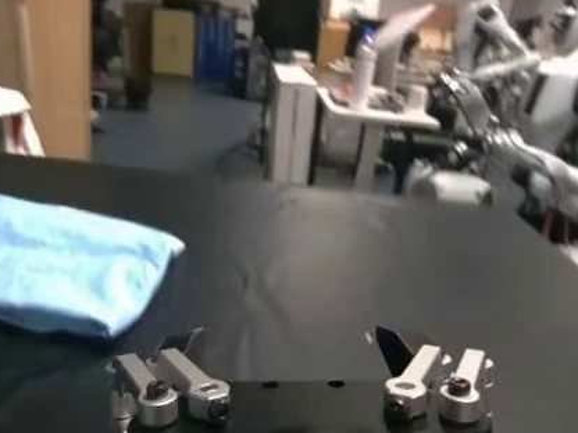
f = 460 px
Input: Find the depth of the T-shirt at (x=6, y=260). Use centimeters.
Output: It's 39.8cm away.
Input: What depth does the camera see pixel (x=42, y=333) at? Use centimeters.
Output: The camera is 36.1cm from pixel (x=42, y=333).
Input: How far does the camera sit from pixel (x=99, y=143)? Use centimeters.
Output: Pixel (x=99, y=143) sits about 375.0cm away.
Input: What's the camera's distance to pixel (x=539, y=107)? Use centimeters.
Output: Somewhere near 185.6cm.
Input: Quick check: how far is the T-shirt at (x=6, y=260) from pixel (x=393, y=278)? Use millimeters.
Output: ~393mm
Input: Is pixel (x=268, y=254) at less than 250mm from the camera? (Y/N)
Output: N
